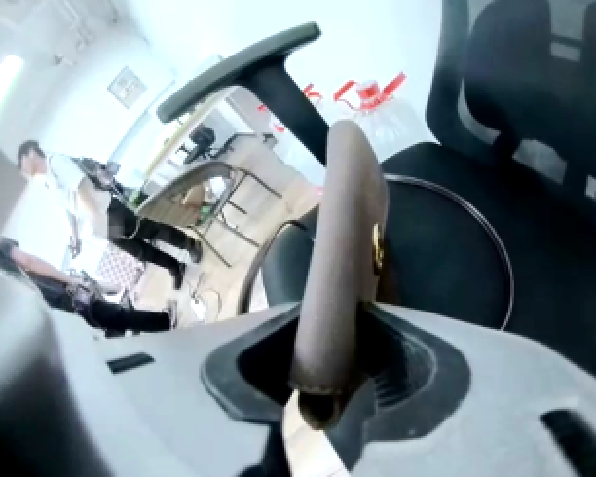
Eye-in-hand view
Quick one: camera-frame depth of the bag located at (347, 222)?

Its depth is about 0.099 m.

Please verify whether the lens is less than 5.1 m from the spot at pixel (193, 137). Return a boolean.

true

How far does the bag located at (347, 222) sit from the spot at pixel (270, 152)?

Straight line: 1.983 m.

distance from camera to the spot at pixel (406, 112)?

Roughly 0.383 m from the viewpoint.

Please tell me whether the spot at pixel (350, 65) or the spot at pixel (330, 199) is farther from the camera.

The spot at pixel (350, 65), it's more distant.

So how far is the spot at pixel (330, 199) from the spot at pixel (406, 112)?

Estimated: 0.508 m.

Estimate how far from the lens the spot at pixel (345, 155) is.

It's about 0.106 m away.

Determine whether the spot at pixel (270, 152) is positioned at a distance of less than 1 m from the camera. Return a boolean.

false

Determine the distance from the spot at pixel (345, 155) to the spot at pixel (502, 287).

Roughly 0.258 m.

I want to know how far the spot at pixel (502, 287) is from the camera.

0.150 m from the camera.

